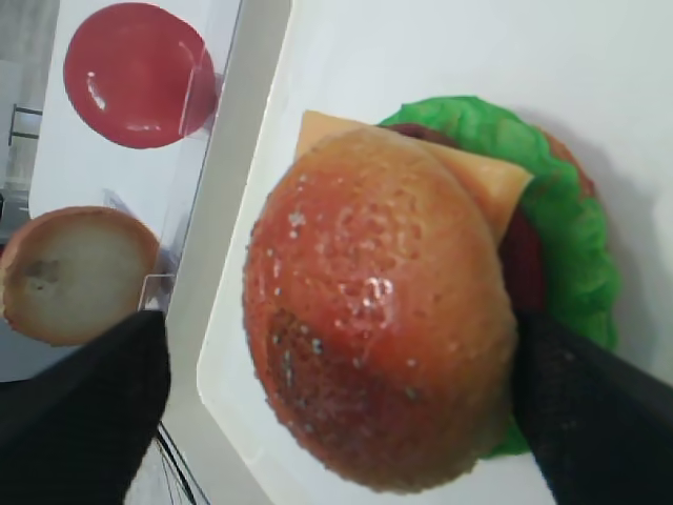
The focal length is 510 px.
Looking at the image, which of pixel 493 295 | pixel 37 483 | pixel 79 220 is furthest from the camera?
pixel 79 220

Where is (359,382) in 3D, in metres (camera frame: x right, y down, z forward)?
(0.004, 0.029, 0.102)

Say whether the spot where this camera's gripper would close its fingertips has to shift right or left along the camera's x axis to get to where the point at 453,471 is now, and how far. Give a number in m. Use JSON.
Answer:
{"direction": "right", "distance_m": 0.024}

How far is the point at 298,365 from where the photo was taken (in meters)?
0.110

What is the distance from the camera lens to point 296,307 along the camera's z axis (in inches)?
4.29

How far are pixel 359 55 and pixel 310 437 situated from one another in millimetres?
176

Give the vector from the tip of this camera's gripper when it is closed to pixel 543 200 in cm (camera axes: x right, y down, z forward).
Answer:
(5.6, -3.5, 1.9)

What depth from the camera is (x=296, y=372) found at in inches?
4.34

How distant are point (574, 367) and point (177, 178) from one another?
26.2 cm

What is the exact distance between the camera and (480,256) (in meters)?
0.102

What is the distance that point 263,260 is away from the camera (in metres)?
0.118

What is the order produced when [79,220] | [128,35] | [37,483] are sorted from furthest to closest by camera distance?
[79,220] → [128,35] → [37,483]

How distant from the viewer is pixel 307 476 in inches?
9.82

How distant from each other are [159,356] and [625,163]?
0.136 m

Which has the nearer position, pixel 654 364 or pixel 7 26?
pixel 654 364

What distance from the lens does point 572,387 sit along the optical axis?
0.091m

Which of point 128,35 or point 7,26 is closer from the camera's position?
point 128,35

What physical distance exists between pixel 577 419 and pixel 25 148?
4.413 metres

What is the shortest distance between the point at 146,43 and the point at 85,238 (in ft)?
0.404

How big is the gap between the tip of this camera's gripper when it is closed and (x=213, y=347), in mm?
219

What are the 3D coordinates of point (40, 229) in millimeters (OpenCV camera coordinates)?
(-174, -4, 301)

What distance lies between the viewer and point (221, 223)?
0.994 feet

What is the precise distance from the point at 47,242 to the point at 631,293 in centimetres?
30.0

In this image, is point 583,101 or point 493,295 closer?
point 493,295

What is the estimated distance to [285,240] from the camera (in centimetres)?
11.2

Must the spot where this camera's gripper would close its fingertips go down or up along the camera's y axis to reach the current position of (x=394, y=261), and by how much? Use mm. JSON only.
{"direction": "up", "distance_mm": 20}

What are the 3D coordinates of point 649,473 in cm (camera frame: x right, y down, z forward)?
(4.1, 3.2, 6.9)
